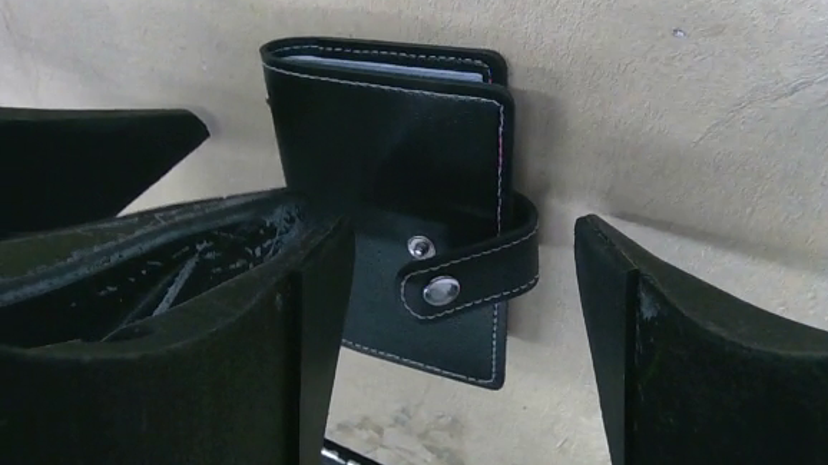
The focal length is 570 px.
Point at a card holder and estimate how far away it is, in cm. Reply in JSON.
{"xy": [387, 159], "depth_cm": 15.4}
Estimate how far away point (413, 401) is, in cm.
23.3
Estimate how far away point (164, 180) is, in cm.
23.0
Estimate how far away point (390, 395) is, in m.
0.24
